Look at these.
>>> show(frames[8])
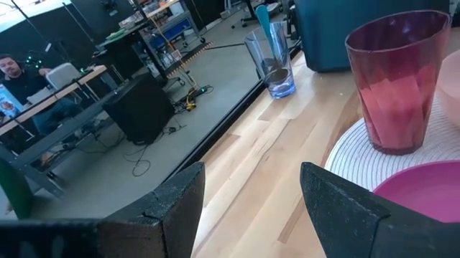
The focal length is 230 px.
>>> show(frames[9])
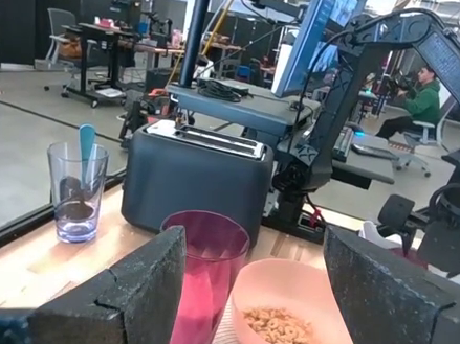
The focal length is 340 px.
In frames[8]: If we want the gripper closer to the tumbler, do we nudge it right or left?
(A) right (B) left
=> A
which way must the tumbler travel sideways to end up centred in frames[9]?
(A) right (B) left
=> A
